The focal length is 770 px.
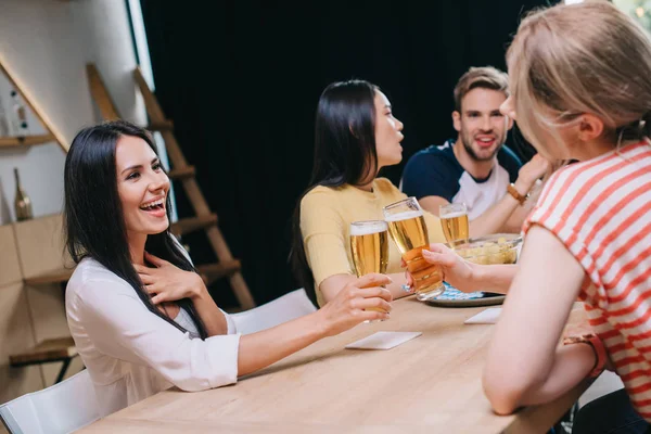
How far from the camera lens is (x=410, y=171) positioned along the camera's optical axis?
131 inches

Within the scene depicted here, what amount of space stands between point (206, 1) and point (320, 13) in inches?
32.6

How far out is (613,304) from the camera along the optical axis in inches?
41.4

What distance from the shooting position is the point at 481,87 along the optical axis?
3.37 metres

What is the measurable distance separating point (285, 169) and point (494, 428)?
3999mm

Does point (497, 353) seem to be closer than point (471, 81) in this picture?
Yes

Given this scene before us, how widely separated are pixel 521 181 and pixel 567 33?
1923 millimetres

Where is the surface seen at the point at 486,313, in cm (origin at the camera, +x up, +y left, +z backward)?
(-20, -34, -162)

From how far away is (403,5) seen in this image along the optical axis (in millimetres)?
4316

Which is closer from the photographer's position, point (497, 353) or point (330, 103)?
point (497, 353)

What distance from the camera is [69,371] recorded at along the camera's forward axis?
4.29 meters

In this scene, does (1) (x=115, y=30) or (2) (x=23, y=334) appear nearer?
(2) (x=23, y=334)

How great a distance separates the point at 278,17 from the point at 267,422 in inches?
155

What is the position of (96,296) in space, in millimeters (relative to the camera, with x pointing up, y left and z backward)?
(-155, 446, -1498)

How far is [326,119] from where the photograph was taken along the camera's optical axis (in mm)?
2523

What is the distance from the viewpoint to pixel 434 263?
1497 millimetres

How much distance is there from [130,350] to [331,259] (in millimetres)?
789

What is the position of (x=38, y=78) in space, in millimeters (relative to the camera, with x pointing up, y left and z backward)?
(811, 1683, -4516)

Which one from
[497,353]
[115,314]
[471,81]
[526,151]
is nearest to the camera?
[497,353]

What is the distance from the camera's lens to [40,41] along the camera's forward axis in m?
4.56

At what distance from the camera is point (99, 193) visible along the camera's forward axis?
5.53ft

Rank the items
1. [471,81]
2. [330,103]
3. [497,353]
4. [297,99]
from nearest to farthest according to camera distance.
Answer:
[497,353], [330,103], [471,81], [297,99]

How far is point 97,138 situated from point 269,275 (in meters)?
3.49
